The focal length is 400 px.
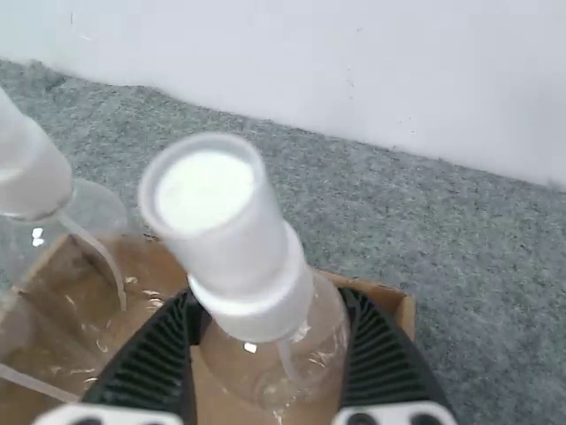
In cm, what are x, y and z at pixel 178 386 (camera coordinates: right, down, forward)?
(-2.4, 3.7, 8.6)

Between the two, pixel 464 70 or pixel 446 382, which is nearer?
pixel 446 382

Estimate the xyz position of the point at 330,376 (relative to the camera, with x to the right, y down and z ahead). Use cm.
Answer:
(1.1, 4.6, 11.2)

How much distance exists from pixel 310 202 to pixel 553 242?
137 millimetres

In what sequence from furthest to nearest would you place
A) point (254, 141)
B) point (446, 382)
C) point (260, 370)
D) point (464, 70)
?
point (254, 141) > point (464, 70) > point (446, 382) > point (260, 370)

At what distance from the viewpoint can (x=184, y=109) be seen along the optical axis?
0.308m

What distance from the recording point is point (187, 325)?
10.3cm

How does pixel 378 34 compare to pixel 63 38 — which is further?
pixel 63 38

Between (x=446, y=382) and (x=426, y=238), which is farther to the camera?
(x=426, y=238)

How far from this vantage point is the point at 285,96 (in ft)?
0.943

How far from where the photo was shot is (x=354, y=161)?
10.48 inches

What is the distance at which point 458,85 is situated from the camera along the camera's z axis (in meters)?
0.234

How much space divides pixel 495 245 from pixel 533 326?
4.6 cm

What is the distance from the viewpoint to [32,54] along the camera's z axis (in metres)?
0.351

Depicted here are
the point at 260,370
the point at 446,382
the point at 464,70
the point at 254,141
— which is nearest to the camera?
the point at 260,370

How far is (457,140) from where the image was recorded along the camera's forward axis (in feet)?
0.855

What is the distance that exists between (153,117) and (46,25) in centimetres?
12.6

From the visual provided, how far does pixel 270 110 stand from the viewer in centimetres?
29.5

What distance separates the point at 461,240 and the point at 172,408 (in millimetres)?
188

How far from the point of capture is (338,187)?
9.92 inches

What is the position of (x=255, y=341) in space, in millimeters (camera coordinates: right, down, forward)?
(-9, 32, 99)

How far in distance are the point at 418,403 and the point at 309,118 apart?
0.236 metres
